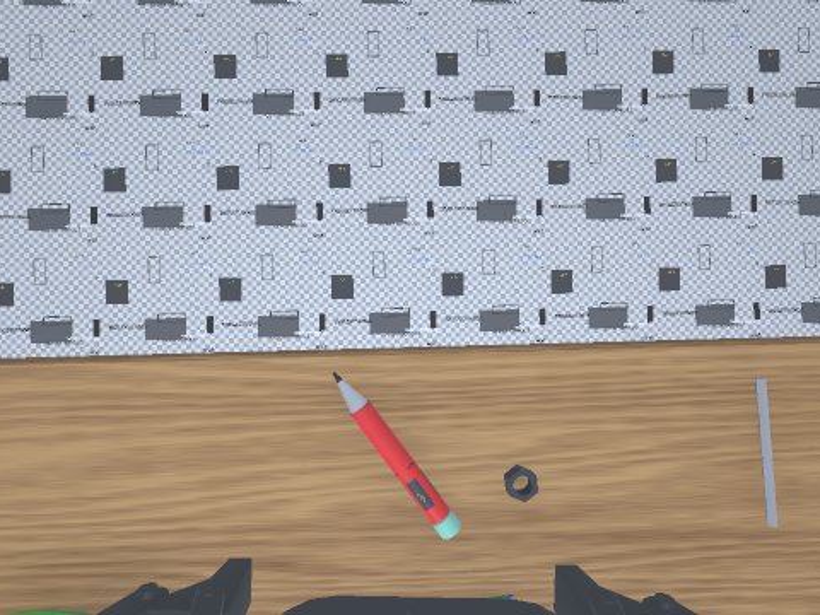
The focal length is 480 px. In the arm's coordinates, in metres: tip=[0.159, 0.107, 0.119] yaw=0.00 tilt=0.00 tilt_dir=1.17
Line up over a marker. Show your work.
Marker: at (400, 462)
Where the gripper would land: (393, 462)
Gap right in the picture ≈ 0.004 m
Gap up in the picture ≈ 0.000 m
Picture right, in the arm's axes = (cos(yaw), sin(yaw)) = (cos(0.00), sin(0.00)) = (1.000, 0.000)
Picture up, in the arm's axes = (-sin(yaw), cos(yaw)) = (0.000, 1.000)
Move = gap right * picture right + gap up * picture up = 0.004 * (1.000, 0.000) + 0.000 * (0.000, 1.000) = (0.004, 0.000) m
New position = tip + move = (0.159, 0.107) + (0.004, 0.000) = (0.163, 0.107) m
Length of the move = sqrt(0.004^2 + 0.000^2) = 0.004 m
Lined up before the move (within 0.02 m)? 0.004 < 0.02, so yes
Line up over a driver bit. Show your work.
Driver bit: at (766, 451)
Where the gripper would land: (393, 462)
Gap right in the picture ≈ 0.210 m
Gap up in the picture ≈ 0.009 m
Picture right, in the arm's axes = (cos(yaw), sin(yaw)) = (cos(0.00), sin(0.00)) = (1.000, 0.000)
Picture up, in the arm's axes = (-sin(yaw), cos(yaw)) = (0.000, 1.000)
Move = gap right * picture right + gap up * picture up = 0.210 * (1.000, 0.000) + 0.009 * (0.000, 1.000) = (0.210, 0.009) m
New position = tip + move = (0.159, 0.107) + (0.210, 0.009) = (0.369, 0.116) m
Length of the move = sqrt(0.210^2 + 0.009^2) = 0.210 m
Lined up before the move (within 0.02 m)? 0.210 >= 0.02, so no
